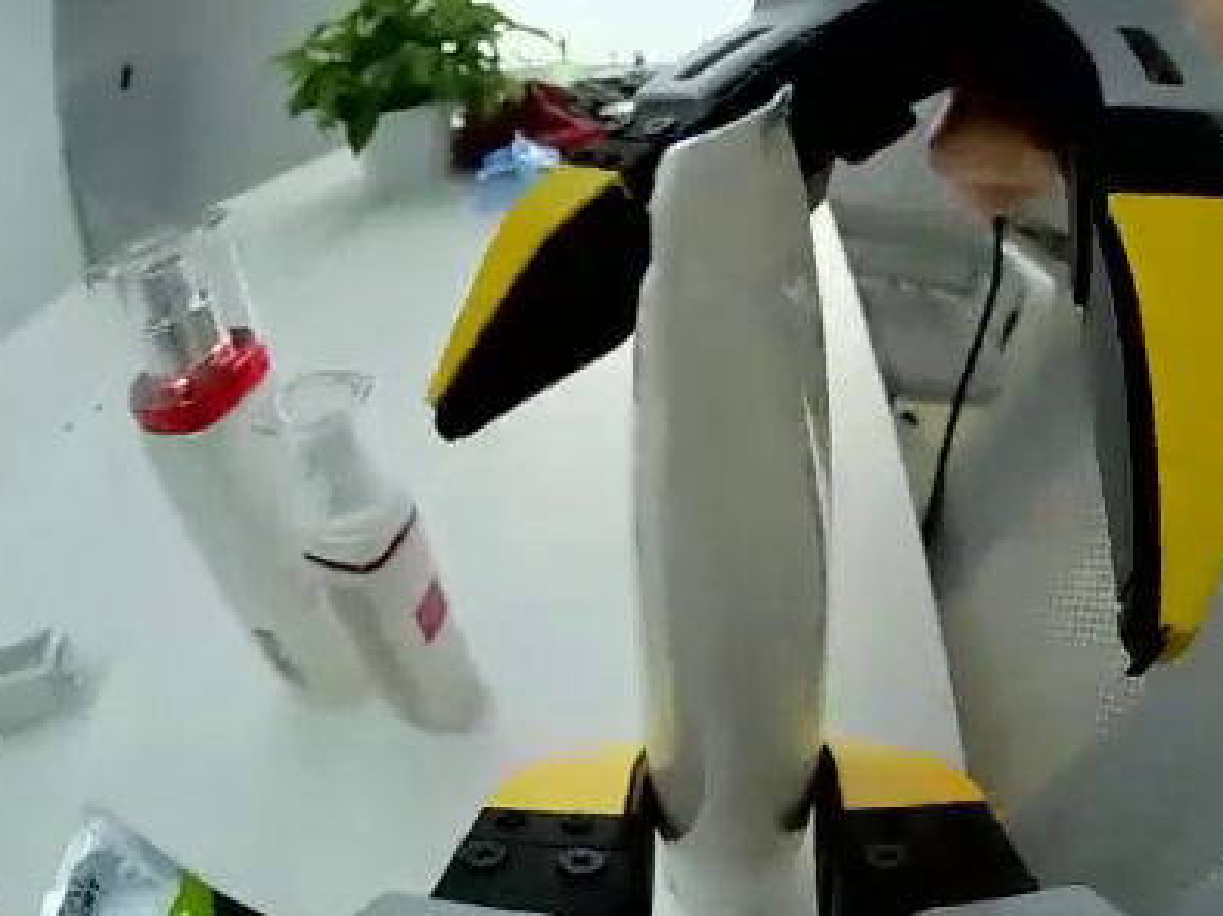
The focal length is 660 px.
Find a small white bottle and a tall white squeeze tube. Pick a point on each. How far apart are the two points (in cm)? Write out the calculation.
Small white bottle: at (355, 523), depth ≈ 14.2 cm
Tall white squeeze tube: at (727, 330), depth ≈ 7.0 cm
Offset across the image ≈ 9.2 cm
Depth offset = 14.2 − 7.0 = 7.2 cm
Distance = √(offset across the image² + depth offset²) = √(9.2² + 7.2²) = 11.7 cm
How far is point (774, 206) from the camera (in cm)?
6.9
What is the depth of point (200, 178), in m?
1.93
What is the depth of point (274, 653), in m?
0.17
